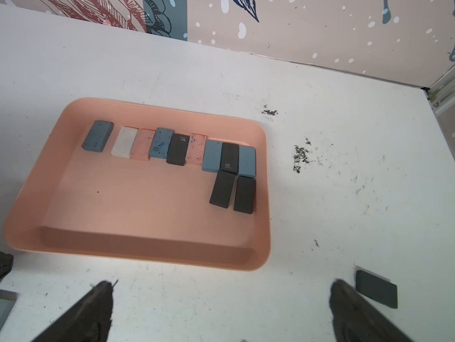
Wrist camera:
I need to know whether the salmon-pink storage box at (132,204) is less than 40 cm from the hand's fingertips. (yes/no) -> yes
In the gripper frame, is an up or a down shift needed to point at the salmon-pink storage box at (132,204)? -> down
